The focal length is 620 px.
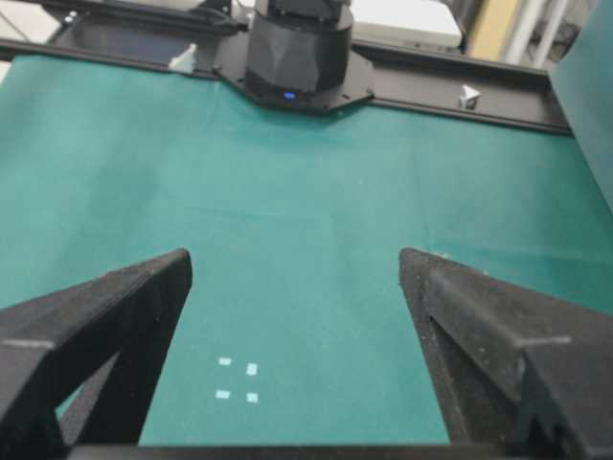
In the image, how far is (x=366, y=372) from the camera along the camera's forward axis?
0.453 m

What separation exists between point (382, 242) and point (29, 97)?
1.283ft

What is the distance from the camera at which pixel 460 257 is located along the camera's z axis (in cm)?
56.9

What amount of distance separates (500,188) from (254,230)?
28.2cm

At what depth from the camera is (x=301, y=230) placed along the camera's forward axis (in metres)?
0.558

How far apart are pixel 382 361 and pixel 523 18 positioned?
69.69 inches

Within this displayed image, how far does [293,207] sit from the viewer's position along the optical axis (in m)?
0.581

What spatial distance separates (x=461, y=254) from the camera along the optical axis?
572mm

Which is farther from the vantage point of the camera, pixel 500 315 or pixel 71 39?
pixel 71 39

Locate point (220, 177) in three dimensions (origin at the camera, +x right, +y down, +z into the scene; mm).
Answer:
(-77, -59, 595)

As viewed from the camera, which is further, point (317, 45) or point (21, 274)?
point (317, 45)

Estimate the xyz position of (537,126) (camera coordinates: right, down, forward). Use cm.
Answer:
(28.8, -13.8, 75.9)

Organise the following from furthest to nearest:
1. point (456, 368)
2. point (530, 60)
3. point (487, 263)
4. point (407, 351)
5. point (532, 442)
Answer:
point (530, 60)
point (487, 263)
point (407, 351)
point (456, 368)
point (532, 442)

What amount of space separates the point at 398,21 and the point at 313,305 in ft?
2.197

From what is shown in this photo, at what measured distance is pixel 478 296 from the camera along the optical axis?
4.51 inches

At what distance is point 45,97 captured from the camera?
0.644 meters

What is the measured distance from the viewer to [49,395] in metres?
0.087

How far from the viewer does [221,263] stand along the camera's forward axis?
510mm

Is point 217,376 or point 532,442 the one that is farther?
point 217,376

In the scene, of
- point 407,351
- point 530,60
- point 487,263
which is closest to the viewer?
point 407,351

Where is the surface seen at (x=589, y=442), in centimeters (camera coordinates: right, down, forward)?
(3.6, 2.5, 7.7)

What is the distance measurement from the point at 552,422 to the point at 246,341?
0.378 meters

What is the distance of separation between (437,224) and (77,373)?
53.0 cm
